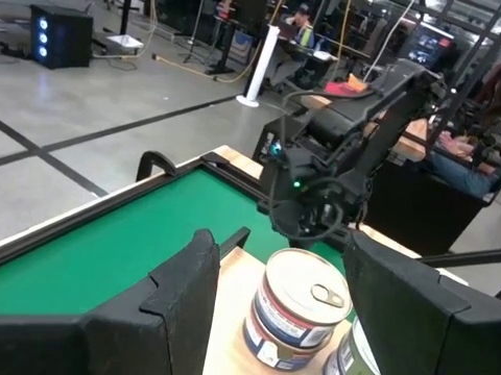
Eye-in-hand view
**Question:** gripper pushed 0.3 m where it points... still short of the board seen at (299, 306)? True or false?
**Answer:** False

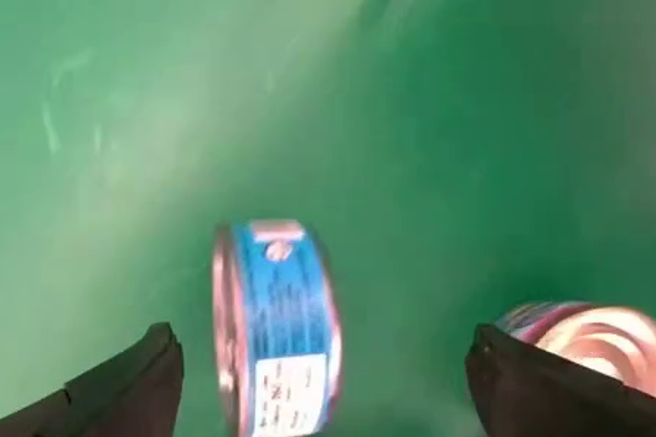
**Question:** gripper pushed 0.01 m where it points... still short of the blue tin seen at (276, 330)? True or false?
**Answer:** True

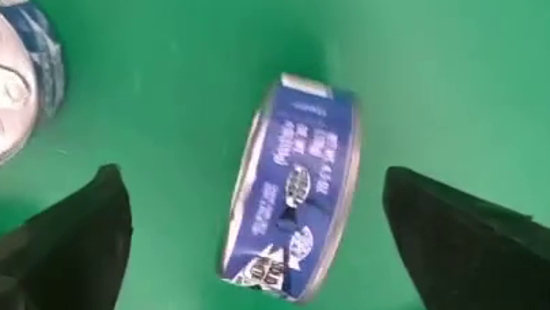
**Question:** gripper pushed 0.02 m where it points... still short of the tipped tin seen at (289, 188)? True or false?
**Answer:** False

